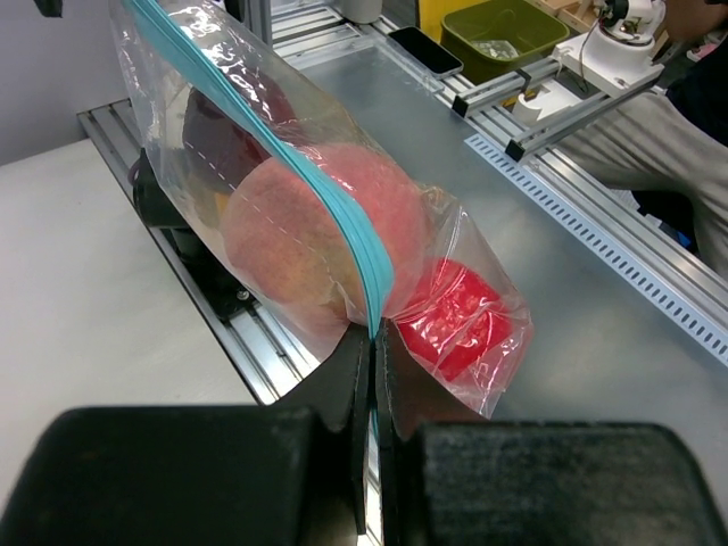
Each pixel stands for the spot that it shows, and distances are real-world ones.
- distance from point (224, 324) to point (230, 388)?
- I'd say 7.4 centimeters.
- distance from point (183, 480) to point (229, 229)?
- I'd say 13.4 centimeters.
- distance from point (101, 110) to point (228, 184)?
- I'd say 64.0 centimeters.
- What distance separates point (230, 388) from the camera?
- About 45.1 centimeters.
